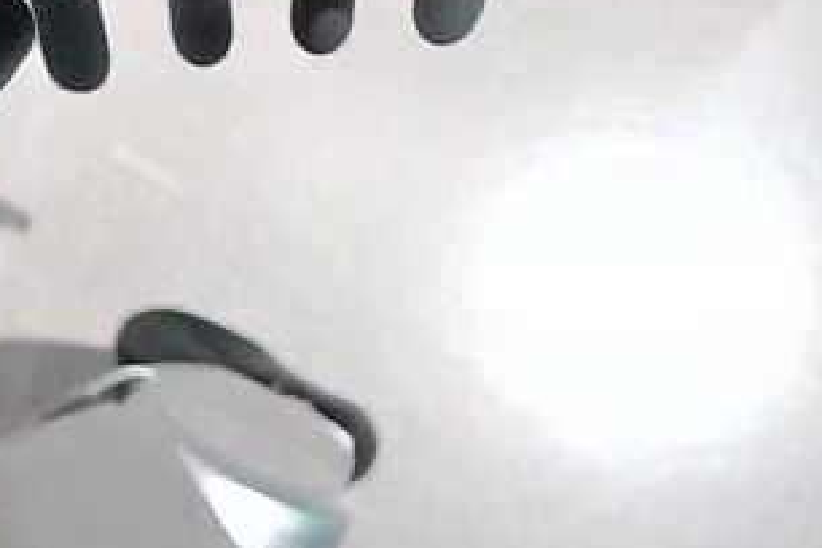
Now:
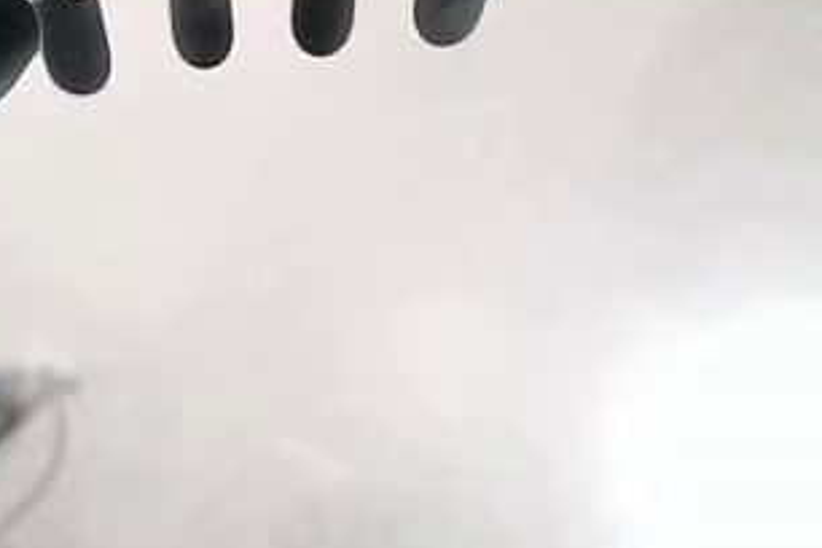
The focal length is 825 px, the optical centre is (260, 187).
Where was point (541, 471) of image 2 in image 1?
[363, 199]
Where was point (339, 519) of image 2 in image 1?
[168, 234]
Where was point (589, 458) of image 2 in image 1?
[409, 190]
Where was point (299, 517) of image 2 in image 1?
[129, 229]
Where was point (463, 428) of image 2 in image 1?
[296, 156]
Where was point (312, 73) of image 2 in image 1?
out of view
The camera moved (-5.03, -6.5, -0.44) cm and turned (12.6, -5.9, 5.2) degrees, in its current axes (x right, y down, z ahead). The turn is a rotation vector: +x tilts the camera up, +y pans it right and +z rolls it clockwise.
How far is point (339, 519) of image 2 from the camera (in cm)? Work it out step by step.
Match in image 1: (168, 234)
Lens distortion: small
With the camera's turn undone = (168, 234) rotated by (-12.6, 5.9, -5.2) degrees = (265, 425)
Parallax in y = 425 - 519 = -94 px
Pixels from centre = 425 - 187 = 238 px
Depth = (focal length * move down - pixels from centre * move ahead) / parallax = (825 * (-6.5) - 238 * (-0.44)) / (-94) = (-5362.5 - (-104.72)) / (-94) = -5257.78 / (-94) = 55.9 cm
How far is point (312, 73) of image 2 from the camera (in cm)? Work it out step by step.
Match in image 1: out of view, so can't triangulate
Depth by eye ~ 65.1 cm
